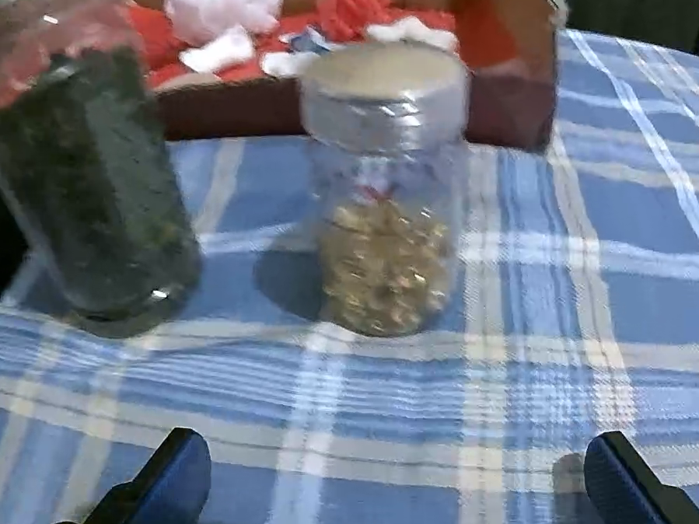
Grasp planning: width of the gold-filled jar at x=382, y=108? around 0.038 meters
